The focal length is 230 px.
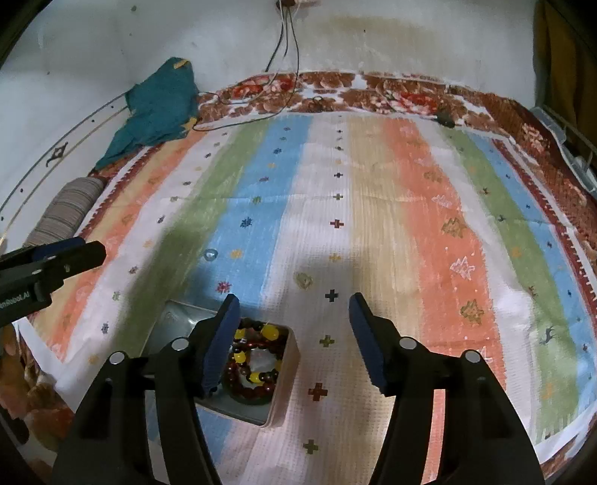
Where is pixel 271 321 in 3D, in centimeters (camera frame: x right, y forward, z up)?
(-3.1, 25.9, -9.2)

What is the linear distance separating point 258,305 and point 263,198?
20.0cm

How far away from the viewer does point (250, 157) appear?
50.3cm

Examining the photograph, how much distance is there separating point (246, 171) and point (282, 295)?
0.987 ft

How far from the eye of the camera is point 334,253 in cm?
30.6

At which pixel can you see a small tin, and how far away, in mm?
(287, 378), 175 mm

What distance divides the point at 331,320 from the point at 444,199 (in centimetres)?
29.6

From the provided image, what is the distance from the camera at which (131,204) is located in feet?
1.504

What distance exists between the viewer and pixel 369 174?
1.340 feet

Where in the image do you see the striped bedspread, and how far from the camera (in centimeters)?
(373, 209), 34.8 centimeters

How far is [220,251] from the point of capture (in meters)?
0.335

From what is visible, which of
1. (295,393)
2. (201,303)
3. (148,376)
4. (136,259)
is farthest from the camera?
(136,259)

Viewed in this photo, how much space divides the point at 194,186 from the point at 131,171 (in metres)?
0.369

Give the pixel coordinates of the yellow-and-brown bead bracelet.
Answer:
(254, 359)

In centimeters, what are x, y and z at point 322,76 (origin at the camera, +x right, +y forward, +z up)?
(9.9, 75.7, 67.0)

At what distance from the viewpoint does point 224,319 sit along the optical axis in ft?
0.313

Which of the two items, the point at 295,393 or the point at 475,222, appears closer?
the point at 295,393

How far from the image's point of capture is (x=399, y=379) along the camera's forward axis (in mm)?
62

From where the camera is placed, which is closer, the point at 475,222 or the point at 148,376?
the point at 148,376

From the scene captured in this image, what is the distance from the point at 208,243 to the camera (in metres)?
0.347
